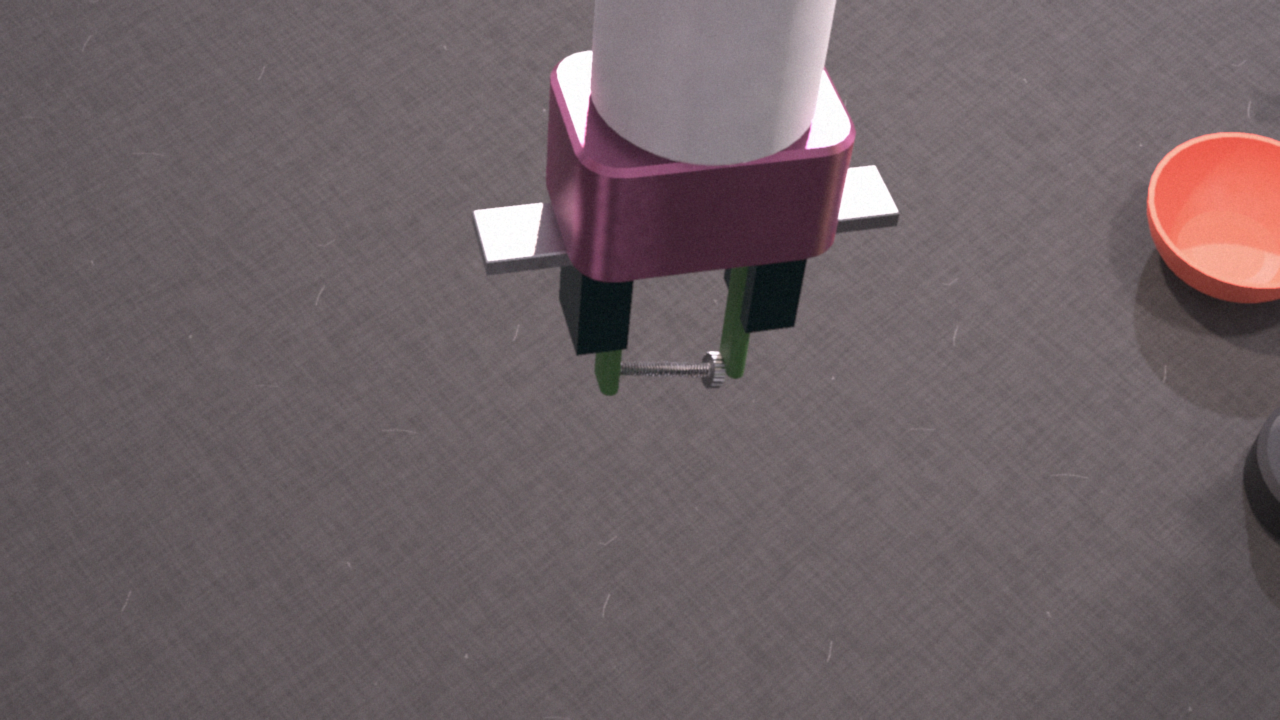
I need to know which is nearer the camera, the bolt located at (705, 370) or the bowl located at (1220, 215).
bolt

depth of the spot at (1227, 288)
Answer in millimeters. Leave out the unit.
993

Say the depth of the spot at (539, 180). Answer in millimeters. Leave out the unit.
1086

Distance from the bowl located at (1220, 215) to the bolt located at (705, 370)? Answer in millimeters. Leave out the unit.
572

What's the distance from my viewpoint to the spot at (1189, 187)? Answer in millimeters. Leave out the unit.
1059

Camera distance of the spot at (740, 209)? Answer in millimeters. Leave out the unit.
508

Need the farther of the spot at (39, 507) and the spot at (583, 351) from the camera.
spot at (39, 507)

